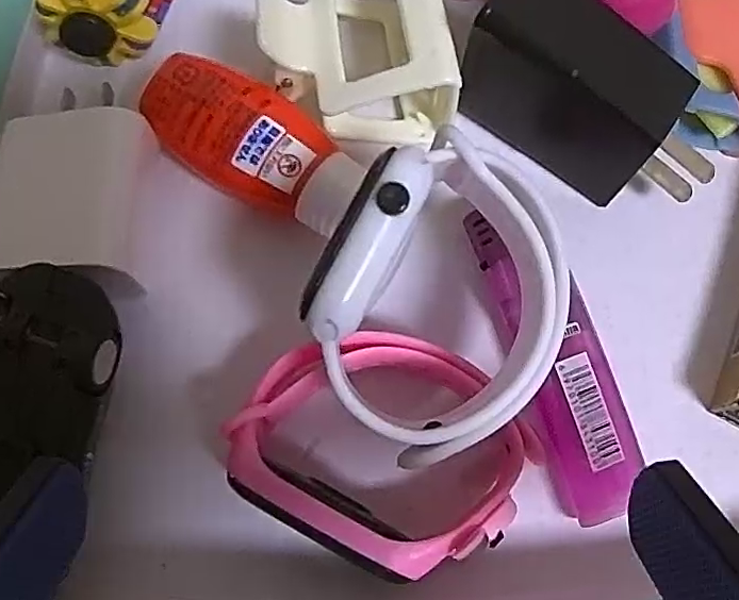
1. Which one is deeper in the image, the point at (410, 262) or the black plug seen at (573, 84)?
point at (410, 262)
2. From this vantage point, how far off is the pink watch seen at (382, 479) in cm?
14.6
3. What is the true 3D distance from the black toy car seen at (36, 372) to the magenta highlighter seen at (590, 427) in cm?
12.1
